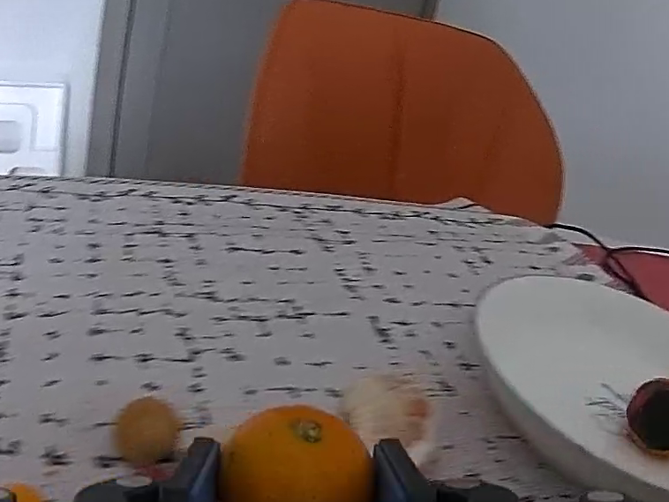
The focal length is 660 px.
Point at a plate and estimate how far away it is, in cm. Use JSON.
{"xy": [562, 345], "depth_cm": 37.2}
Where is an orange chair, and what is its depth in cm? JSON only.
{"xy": [400, 116], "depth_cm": 83.4}
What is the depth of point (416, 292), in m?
0.417
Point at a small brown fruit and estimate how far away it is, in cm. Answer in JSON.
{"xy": [146, 429], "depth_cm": 23.9}
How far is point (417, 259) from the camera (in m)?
0.457
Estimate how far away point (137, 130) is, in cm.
163.3
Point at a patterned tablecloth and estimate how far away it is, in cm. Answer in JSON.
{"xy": [41, 283], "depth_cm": 33.8}
